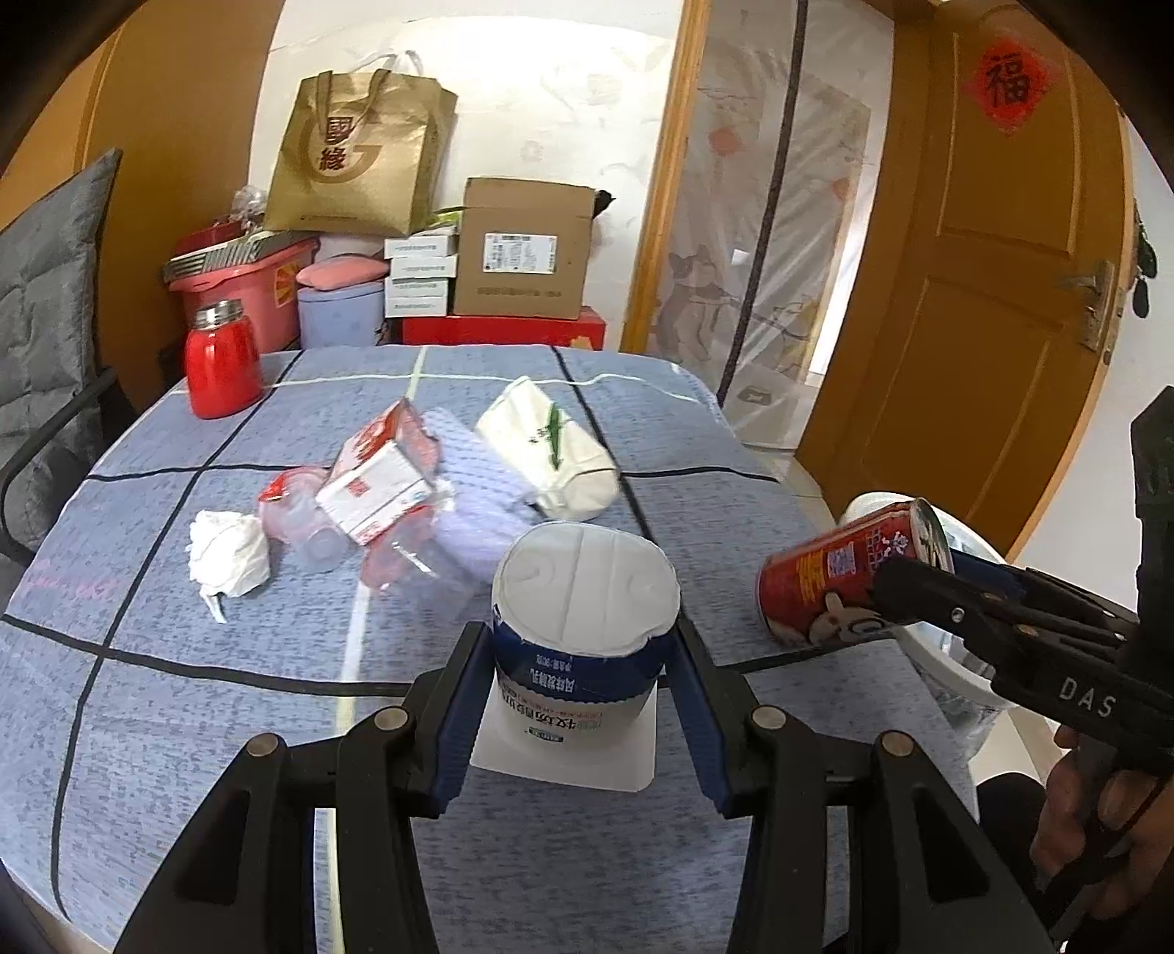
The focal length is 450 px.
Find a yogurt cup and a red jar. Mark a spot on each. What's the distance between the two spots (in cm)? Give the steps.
Yogurt cup: pixel (585, 597), depth ≈ 10.7 cm
Red jar: pixel (221, 362), depth ≈ 29.1 cm
Difference in the image plane ≈ 35.7 cm
Depth difference = 29.1 − 10.7 = 18.4 cm
Straight-line distance = √(difference in the image plane² + depth difference²) = √(35.7² + 18.4²) = 40.2 cm
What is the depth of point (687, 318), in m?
1.261
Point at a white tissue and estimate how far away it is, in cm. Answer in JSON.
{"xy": [230, 548], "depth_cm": 16.1}
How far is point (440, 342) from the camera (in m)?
0.773
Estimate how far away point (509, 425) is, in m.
0.267
